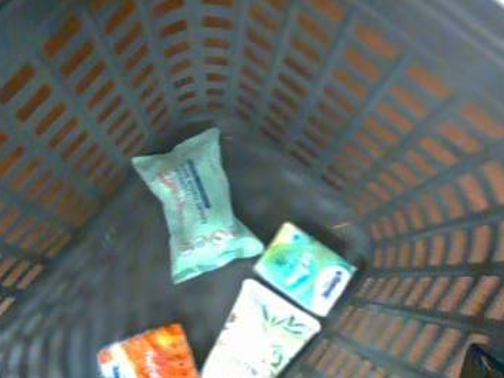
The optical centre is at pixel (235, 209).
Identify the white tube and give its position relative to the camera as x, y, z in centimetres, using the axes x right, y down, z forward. 2.8, 10.1, 39.3
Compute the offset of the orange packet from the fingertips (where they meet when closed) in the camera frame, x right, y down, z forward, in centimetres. -7.1, 10.1, 29.2
